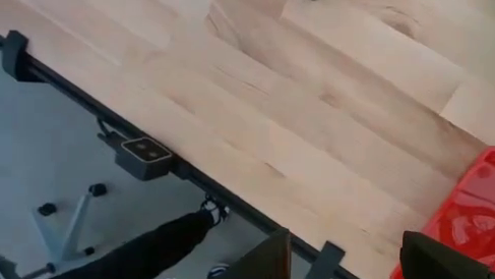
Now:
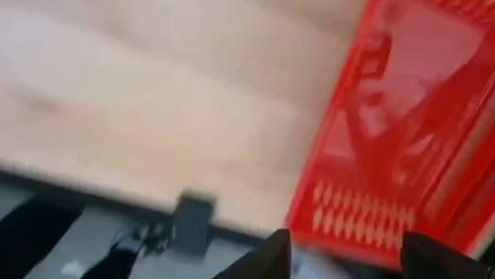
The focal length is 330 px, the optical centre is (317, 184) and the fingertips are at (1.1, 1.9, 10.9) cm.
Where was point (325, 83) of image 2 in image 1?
[434, 200]
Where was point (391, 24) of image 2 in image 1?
[480, 178]
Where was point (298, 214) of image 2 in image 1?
[398, 272]
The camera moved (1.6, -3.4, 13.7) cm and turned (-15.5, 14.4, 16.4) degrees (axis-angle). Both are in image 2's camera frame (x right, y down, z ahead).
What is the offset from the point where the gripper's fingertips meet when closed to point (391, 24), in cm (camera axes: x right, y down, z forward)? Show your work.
Match in image 1: (480, 178)
Lens distortion: small
With the camera's turn undone = (480, 178) rotated by (15.5, -14.4, -16.4) degrees = (373, 57)
Shift in y = 57 - 24 = 33 px
Pixels from centre = 57 - 184 = -127 px
Depth = (focal length * move down - pixels from centre * move ahead) / shift = (330 * (-3.4) - (-127) * 13.7) / 33 = (-1122 - (-1739.9)) / 33 = 617.9 / 33 = 18.7 cm
Right of the camera = (x - centre x) * depth / focal length = (391 - 317) * 18.7 / 330 = 4.2 cm
Down from the camera = (y - centre y) * depth / focal length = (24 - 184) * 18.7 / 330 = -9.1 cm
From the fingertips = (right, down, depth) - fingertips = (4.2, -9.1, 18.7) - (1.1, 1.9, 10.9) = (3.1, -11.0, 7.8) cm
Between the fingers? no
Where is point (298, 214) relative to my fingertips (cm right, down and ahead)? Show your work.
Match in image 1: (398, 272)
Lens distortion: small
With the camera's turn undone = (398, 272) rotated by (15.5, -14.4, -16.4) degrees = (321, 167)
Shift in y = 167 - 214 = -47 px
Pixels from centre = 167 - 184 = -17 px
Depth = (focal length * move down - pixels from centre * move ahead) / shift = (330 * (-3.4) - (-17) * 13.7) / (-47) = (-1122 - (-232.9)) / (-47) = -889.1 / (-47) = 18.9 cm
Right of the camera = (x - centre x) * depth / focal length = (298 - 317) * 18.9 / 330 = -1.1 cm
Down from the camera = (y - centre y) * depth / focal length = (214 - 184) * 18.9 / 330 = 1.7 cm
From the fingertips = (right, down, depth) - fingertips = (-1.1, 1.7, 18.9) - (1.1, 1.9, 10.9) = (-2.2, -0.2, 8.0) cm
Between the fingers? no
